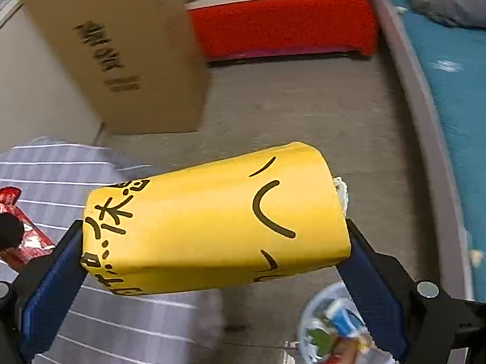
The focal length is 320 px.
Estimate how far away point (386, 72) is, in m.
1.28
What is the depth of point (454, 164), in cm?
55.9
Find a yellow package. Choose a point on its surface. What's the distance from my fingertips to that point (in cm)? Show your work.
Where the fingertips would meet: at (217, 225), depth: about 12.9 cm
Yellow package: at (257, 216), depth: about 9.7 cm
Ahead = object depth - fingertip depth = 9.7 - 12.9 = -3.2 cm
Right of the fingertips: about 1.2 cm
Down from the fingertips: about -1.2 cm
Straight-line distance = sqrt(ahead^2 + right^2 + down^2) = sqrt((-3.2)^2 + 1.2^2 + (-1.2)^2) = 3.6 cm
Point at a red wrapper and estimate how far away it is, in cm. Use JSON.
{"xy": [36, 244], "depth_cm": 15.0}
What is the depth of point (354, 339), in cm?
67.0
